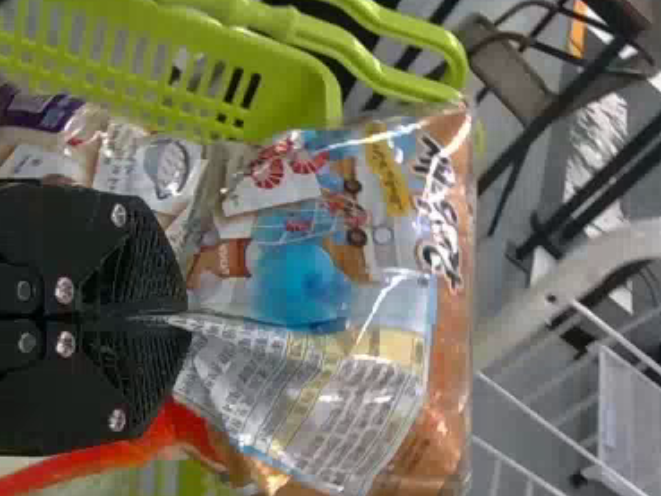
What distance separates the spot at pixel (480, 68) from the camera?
6.7 feet
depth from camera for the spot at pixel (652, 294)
9.0 feet
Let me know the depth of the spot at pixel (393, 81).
0.8 feet
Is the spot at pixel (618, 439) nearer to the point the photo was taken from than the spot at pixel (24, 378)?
no
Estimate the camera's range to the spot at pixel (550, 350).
7.2 feet
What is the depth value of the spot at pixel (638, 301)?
8.7 feet
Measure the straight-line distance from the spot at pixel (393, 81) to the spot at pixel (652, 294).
9.3 feet
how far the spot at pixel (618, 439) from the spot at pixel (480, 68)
3.7 feet
